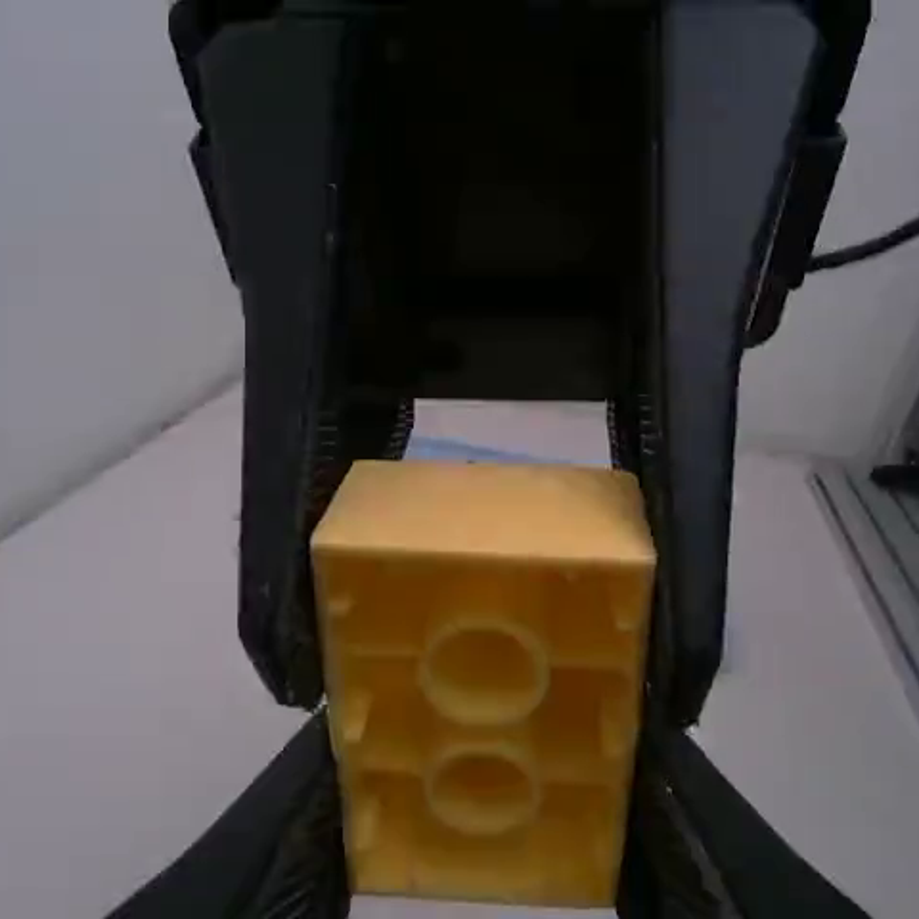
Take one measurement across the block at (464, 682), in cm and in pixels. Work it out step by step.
Physical size ≈ 3.1 cm
Edges: (326, 677), (642, 689)
Apparent size = √((642 − 326)² + (689 − 677)²) = 316 px
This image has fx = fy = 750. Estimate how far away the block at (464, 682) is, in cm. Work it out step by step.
Depth = focal length × physical size ÷ apparent size = 750 × 3.1 ÷ 316 = 7.4 cm
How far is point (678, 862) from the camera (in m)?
0.065
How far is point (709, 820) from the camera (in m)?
0.063
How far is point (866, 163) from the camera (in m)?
0.750
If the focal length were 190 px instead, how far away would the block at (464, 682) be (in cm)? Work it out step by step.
Depth = focal length × physical size ÷ apparent size = 190 × 3.1 ÷ 316 = 1.9 cm
